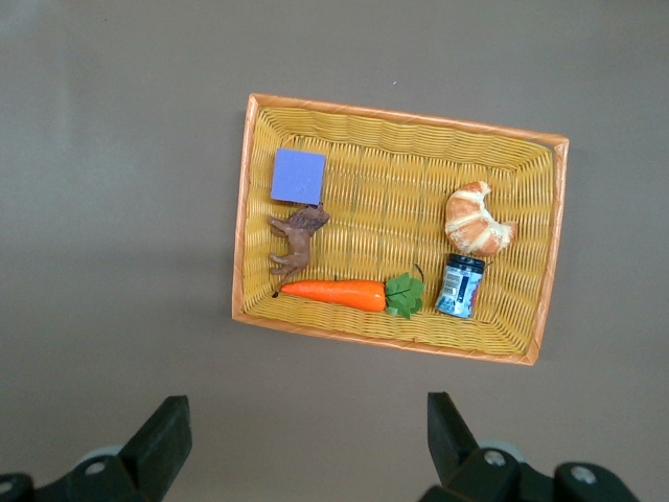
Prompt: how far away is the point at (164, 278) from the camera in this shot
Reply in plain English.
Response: The camera sees the point at (164, 278) at a depth of 0.573 metres.

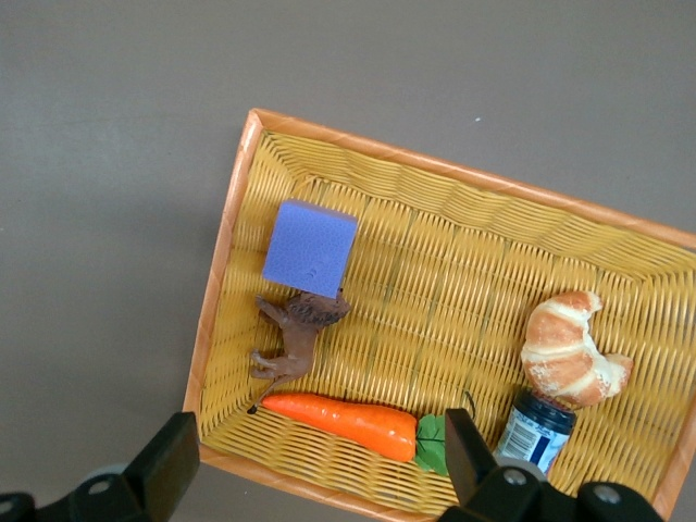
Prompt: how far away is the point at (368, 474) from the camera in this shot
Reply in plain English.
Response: The camera sees the point at (368, 474) at a depth of 0.359 metres.

